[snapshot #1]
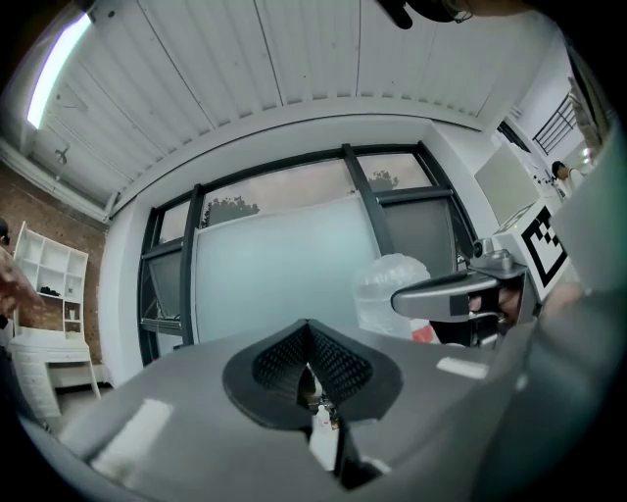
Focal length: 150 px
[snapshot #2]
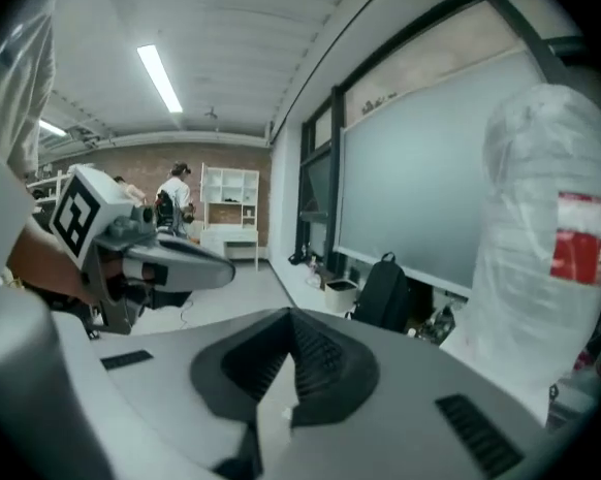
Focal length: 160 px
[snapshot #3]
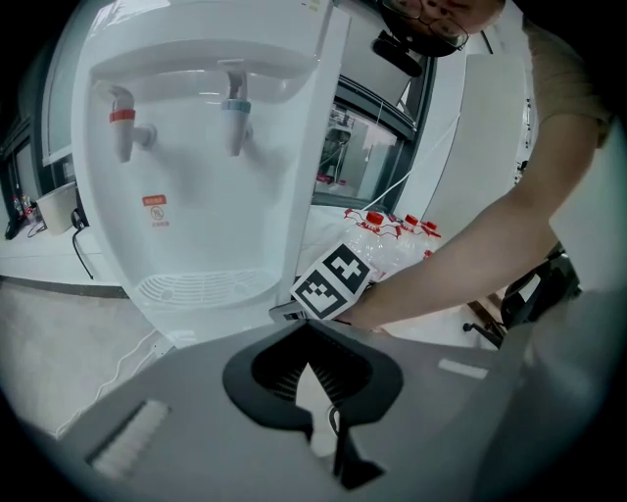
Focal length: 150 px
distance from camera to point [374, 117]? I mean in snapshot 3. 0.69 m or so.
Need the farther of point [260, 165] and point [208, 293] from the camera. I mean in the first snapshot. Point [260, 165].
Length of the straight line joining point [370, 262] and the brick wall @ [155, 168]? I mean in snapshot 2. 4.06 m or so.
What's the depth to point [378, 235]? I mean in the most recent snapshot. Approximately 0.52 m.
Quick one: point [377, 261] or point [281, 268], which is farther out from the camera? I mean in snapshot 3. Point [377, 261] is the more distant one.
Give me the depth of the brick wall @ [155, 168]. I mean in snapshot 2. It's 2.28 m away.
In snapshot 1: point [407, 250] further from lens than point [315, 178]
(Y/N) N
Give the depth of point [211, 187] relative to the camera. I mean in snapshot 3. That's 0.15 m.
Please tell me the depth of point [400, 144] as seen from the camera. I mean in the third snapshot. Roughly 0.93 m from the viewpoint.
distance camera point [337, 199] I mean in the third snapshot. The depth is 1.02 m.
